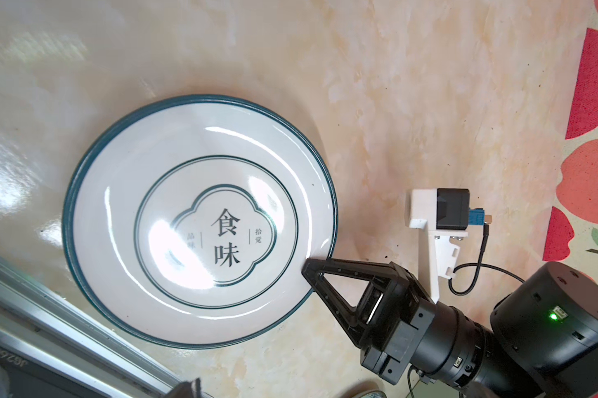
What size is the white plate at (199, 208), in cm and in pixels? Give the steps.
True size ≈ 17.8 cm
Edge pixels: (138, 335), (259, 106)
Size in the image = √((259 − 138)² + (335 − 106)²) = 259 px
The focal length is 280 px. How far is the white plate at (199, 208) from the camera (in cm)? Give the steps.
Distance = focal length × true size / size in the image = 280 × 17.8 / 259 = 19.2 cm
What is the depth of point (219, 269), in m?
0.220
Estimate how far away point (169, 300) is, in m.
0.208
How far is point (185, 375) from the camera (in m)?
0.253
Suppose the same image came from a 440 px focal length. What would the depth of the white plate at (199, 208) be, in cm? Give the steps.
Distance = focal length × true size / size in the image = 440 × 17.8 / 259 = 30.2 cm
